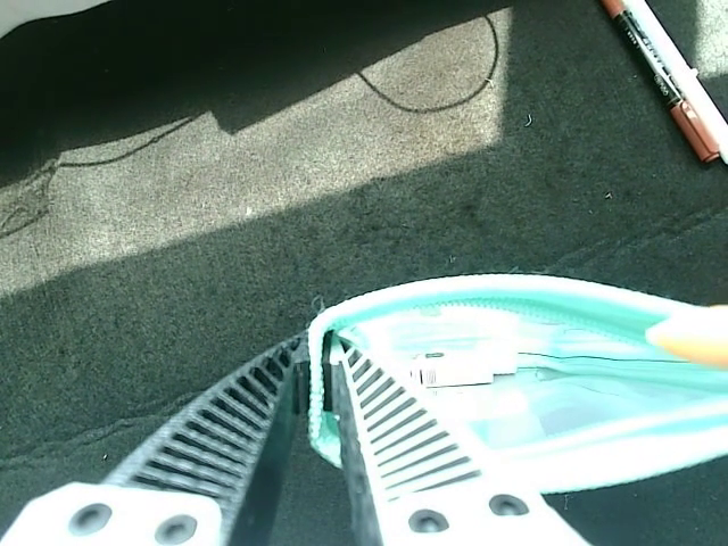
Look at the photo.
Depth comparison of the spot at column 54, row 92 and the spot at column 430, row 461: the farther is the spot at column 54, row 92.
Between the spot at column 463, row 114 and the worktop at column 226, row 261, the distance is 15 centimeters.
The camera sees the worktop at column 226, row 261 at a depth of 28 centimeters.
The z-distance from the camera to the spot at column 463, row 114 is 28 centimeters.
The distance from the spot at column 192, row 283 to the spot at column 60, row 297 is 7 centimeters.
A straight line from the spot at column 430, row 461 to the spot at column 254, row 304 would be 20 centimeters long.
